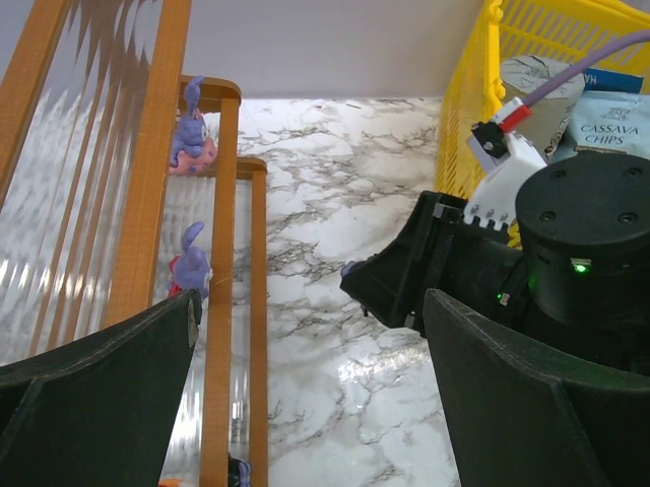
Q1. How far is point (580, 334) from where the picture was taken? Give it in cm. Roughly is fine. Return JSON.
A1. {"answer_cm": 20}

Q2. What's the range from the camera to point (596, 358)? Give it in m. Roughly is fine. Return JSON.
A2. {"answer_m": 0.20}

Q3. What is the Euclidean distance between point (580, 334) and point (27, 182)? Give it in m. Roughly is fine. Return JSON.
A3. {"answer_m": 0.32}

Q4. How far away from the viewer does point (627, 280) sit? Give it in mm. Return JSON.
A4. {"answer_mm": 157}

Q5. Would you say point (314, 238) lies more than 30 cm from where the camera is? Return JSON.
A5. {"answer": true}

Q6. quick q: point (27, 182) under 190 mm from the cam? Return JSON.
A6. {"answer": false}

